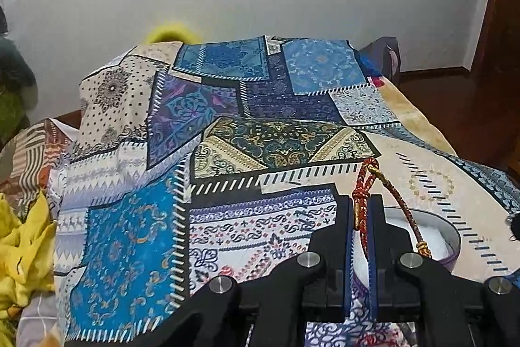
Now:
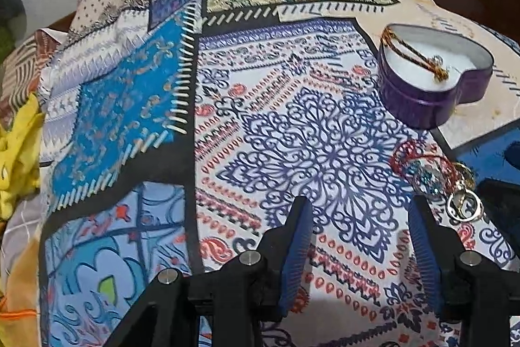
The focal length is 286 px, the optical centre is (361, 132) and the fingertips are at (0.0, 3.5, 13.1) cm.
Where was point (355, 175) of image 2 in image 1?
out of view
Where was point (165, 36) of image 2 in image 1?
[159, 203]
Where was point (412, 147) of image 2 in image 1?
[375, 334]
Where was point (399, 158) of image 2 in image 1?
[362, 346]
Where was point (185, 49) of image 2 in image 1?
[178, 220]
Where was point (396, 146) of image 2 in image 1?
[361, 334]
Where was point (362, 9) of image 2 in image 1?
[341, 170]
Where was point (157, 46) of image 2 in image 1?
[152, 214]
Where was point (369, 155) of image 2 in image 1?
[337, 343]
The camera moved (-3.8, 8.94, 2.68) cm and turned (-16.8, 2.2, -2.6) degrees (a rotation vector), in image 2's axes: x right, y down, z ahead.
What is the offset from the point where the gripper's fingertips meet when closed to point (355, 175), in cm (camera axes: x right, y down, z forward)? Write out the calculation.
Match in image 1: out of view, so can't triangulate
Depth by eye ≈ 17.6 cm
Right of the camera = (x - centre x) · depth / focal length = (355 - 361) · 17.6 / 286 = -0.4 cm
Down from the camera = (y - centre y) · depth / focal length = (175 - 132) · 17.6 / 286 = 2.6 cm
From the fingertips = (right, down, depth) - fingertips = (-0.4, 2.6, 17.6) - (0.0, 3.5, 13.1) = (-0.4, -0.9, 4.5) cm
Would closing now pinch that exact spot? no
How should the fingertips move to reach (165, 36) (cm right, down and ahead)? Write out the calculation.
Match in image 1: (159, 203)
Lens distortion: too large to triangulate
Depth by eye ≈ 22.3 cm
Right of the camera ≈ -19.4 cm
Down from the camera ≈ -9.5 cm
From the fingertips = (right, down, depth) - fingertips = (-19.4, -9.5, 22.3) - (0.0, 3.5, 13.1) = (-19.4, -13.0, 9.2) cm
Would closing now pinch that exact spot? no
